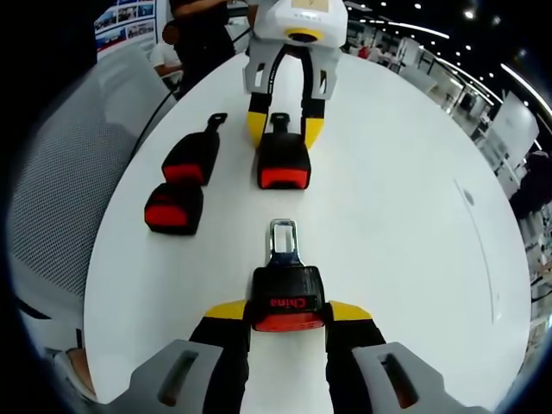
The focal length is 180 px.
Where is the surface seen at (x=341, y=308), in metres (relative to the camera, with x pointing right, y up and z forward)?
(0.034, -0.053, 0.091)

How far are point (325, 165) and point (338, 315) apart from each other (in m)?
0.175

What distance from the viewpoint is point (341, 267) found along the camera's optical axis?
0.151m

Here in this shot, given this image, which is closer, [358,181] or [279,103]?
[358,181]

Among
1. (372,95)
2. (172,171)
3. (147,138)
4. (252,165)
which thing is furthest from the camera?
(372,95)

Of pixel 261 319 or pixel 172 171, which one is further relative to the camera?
pixel 172 171

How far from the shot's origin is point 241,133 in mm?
236

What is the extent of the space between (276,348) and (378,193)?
0.196 m

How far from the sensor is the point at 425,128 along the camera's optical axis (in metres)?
0.359

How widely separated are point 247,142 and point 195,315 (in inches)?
8.10

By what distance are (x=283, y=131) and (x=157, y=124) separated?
9.65 inches

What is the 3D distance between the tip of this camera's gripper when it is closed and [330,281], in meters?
0.042

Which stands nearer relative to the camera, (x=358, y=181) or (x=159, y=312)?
(x=159, y=312)

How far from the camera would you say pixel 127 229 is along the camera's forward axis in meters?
0.148

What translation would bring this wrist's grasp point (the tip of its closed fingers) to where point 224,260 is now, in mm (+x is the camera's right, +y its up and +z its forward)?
(-52, 24, 21)

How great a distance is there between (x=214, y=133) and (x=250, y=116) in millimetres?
52

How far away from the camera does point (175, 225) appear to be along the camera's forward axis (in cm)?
13.8

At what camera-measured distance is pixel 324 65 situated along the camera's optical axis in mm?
147

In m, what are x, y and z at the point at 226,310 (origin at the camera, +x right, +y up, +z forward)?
(-0.030, -0.052, 0.087)

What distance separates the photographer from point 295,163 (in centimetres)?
16.7

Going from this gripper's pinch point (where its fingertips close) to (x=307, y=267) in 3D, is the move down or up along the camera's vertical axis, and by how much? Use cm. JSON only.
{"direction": "up", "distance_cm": 2.4}

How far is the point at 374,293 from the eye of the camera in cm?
14.0

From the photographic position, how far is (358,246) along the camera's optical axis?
0.163 meters

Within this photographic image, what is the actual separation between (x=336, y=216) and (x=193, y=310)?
15.8 centimetres

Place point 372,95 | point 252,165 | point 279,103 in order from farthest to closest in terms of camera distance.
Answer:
point 372,95
point 279,103
point 252,165

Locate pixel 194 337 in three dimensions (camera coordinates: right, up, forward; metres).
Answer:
(-0.038, -0.054, 0.060)

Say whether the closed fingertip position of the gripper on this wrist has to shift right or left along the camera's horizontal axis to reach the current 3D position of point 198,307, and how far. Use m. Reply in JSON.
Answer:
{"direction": "left", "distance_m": 0.071}
